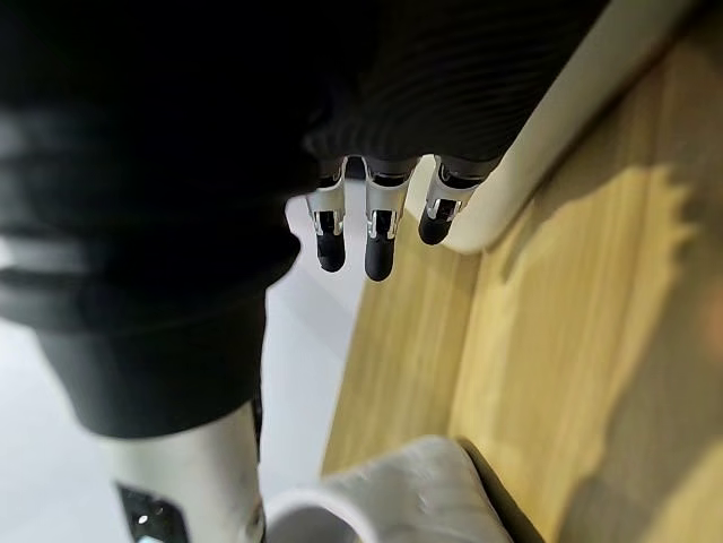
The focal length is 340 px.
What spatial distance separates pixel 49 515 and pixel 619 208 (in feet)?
1.560

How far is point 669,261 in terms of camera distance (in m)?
0.079

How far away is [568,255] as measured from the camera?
0.123m

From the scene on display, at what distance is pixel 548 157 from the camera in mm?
147

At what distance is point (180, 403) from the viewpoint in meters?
0.051

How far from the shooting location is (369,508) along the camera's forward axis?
0.114 metres

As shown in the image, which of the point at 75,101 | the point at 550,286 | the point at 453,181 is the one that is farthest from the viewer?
the point at 550,286

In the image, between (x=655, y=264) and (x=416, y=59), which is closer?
(x=416, y=59)

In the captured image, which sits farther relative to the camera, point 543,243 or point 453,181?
point 543,243

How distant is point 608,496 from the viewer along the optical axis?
8.1cm

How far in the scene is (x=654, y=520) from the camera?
0.067 m

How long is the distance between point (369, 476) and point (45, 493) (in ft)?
1.152

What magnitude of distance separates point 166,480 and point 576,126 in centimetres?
16.8

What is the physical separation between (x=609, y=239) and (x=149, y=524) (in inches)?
5.30

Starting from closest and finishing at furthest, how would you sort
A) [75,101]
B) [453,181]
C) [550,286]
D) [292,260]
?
[75,101] → [292,260] → [453,181] → [550,286]

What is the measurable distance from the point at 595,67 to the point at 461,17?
0.108 m

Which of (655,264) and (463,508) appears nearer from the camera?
(655,264)

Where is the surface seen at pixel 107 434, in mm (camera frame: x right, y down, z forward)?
(-40, 25, 56)

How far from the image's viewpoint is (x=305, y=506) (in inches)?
5.38

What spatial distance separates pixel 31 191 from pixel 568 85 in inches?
5.95

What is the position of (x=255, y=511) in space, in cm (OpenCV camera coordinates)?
(-1.9, 4.5, 6.8)

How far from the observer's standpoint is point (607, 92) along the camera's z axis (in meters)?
0.116

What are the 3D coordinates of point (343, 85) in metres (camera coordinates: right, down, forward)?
(-0.001, -0.026, 0.044)
